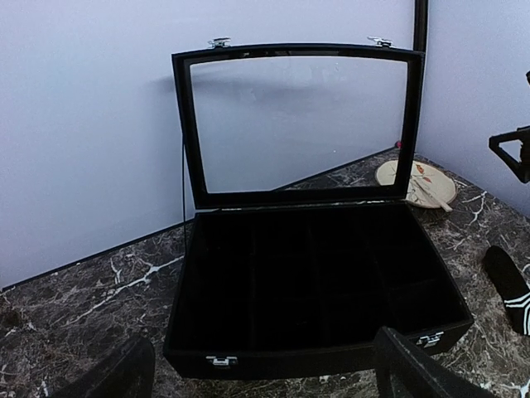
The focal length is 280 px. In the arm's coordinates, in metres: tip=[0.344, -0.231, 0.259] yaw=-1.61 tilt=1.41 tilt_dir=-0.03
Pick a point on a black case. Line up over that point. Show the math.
Black case: at (291, 282)
Where the gripper would land: below the picture
Error right in the picture ≈ 0.031 m
Error up in the picture ≈ 0.220 m
Picture right, in the arm's axes = (cos(yaw), sin(yaw)) = (cos(-1.61), sin(-1.61)) = (-0.039, -0.999)
Picture up, in the arm's axes = (-sin(yaw), cos(yaw)) = (0.999, -0.039)
Move = error right · picture right + error up · picture up = 0.031 · (-0.039, -0.999) + 0.220 · (0.999, -0.039) = (0.219, -0.040) m
Target = tip + move = (0.344, -0.231) + (0.219, -0.040) = (0.563, -0.271) m
Distance to move = √(0.219² + (-0.040)²) = 0.223 m
Lined up already (within 0.02 m)? 0.223 ≥ 0.02, so no
